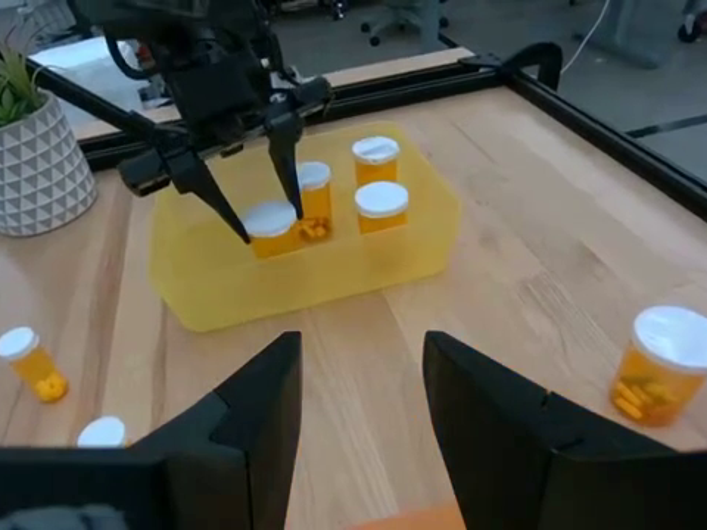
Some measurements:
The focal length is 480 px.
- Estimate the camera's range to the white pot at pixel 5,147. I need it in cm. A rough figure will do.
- That's 45 cm.
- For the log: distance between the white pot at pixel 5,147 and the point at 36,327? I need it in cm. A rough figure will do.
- About 19 cm apart.
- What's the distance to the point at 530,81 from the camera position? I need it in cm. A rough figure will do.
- Its depth is about 68 cm.
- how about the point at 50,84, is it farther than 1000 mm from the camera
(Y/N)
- N
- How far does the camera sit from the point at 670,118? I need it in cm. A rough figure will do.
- The depth is 234 cm.
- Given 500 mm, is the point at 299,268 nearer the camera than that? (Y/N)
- Y
